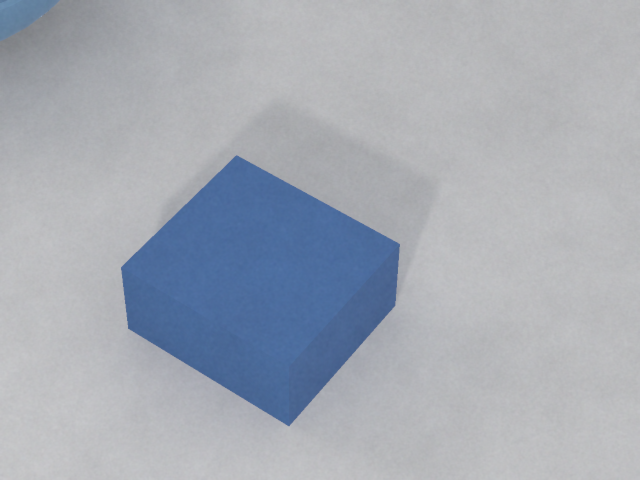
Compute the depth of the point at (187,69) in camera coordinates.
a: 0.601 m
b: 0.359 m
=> a
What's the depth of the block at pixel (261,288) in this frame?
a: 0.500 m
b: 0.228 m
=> a
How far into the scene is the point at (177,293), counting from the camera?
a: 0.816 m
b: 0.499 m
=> b
